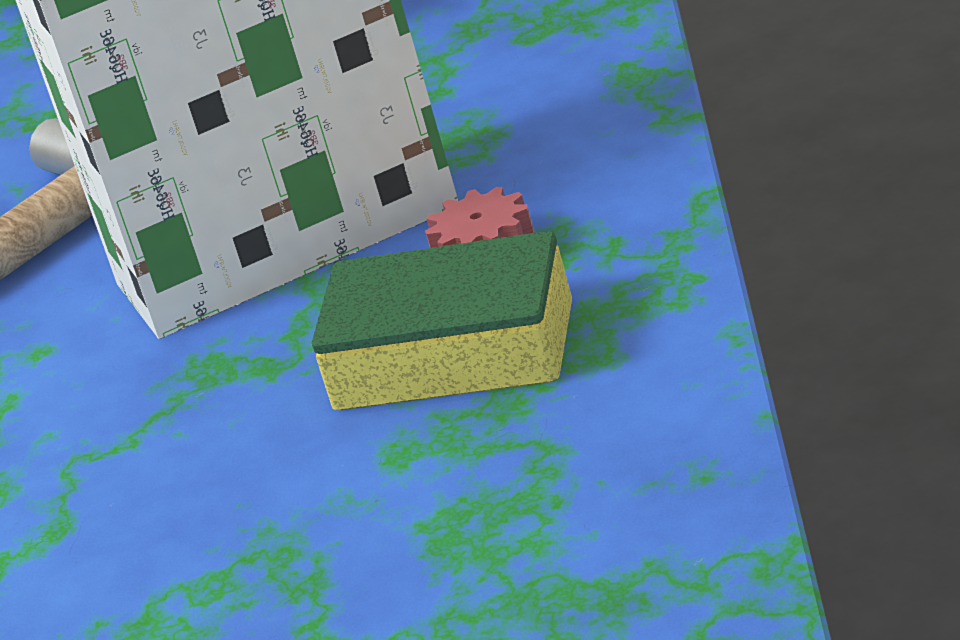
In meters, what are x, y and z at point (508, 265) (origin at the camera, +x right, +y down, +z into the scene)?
(0.012, -0.023, 1.394)

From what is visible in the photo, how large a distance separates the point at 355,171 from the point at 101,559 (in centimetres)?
24.0

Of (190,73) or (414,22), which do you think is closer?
(190,73)

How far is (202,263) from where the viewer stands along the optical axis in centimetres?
147.7

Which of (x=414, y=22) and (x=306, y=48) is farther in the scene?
(x=414, y=22)

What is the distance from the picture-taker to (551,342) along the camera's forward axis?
137.0 cm

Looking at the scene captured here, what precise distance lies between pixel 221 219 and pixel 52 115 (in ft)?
0.856

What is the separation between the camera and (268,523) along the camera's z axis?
1341 mm

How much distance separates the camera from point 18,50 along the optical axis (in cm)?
177.7

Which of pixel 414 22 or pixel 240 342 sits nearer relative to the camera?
pixel 240 342

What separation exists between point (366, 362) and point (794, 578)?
0.789ft

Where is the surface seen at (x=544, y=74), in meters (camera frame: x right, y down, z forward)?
(0.032, -0.121, 1.608)

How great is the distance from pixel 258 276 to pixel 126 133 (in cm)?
10.1

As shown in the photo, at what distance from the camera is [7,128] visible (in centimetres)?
170.1

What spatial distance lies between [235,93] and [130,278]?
0.104 m

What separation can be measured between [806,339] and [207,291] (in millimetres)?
1294

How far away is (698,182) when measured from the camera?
148.6 cm

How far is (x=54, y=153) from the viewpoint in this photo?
1621 millimetres

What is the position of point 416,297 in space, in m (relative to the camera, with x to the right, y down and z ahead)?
(-0.027, -0.010, 1.390)

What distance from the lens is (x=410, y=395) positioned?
1.388 m

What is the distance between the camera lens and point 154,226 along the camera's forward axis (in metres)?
1.459
